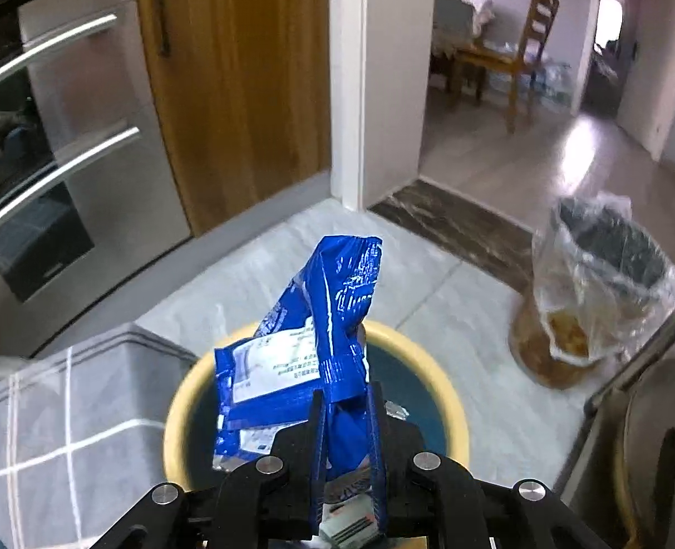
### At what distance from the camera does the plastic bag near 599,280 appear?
Approx. 34.8 centimeters.

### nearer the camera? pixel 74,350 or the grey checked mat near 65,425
The grey checked mat near 65,425.

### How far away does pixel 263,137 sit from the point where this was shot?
Approx. 72.0 centimeters.

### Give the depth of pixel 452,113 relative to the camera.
Approx. 170.1 centimeters.

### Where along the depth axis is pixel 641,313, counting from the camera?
Approx. 32.3 centimeters.

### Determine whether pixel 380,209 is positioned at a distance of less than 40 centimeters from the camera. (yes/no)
No.

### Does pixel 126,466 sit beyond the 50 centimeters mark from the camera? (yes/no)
No.

